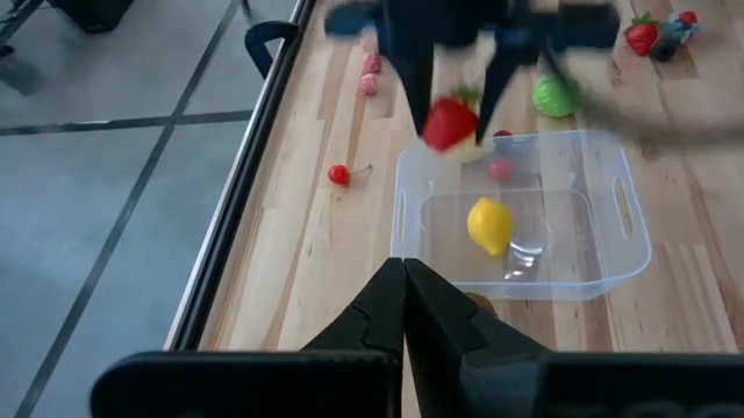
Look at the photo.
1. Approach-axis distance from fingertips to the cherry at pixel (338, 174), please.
About 13.6 inches.
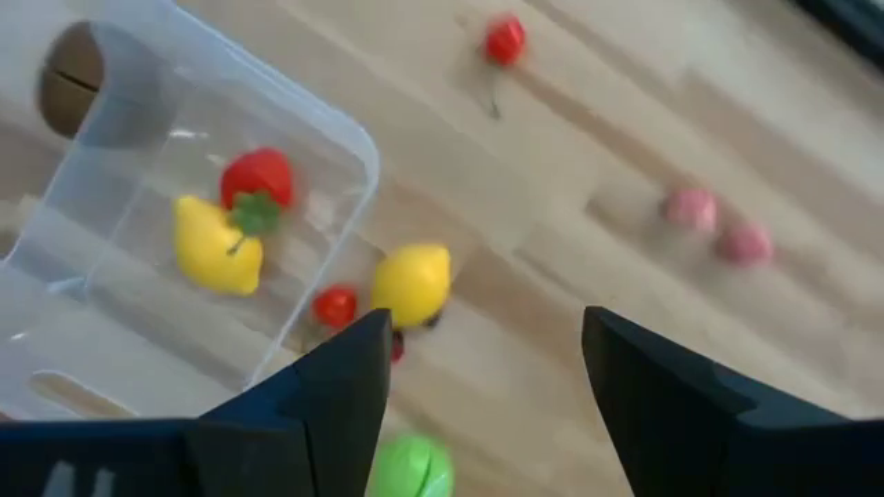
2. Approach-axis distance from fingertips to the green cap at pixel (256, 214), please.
About 6.1 inches.
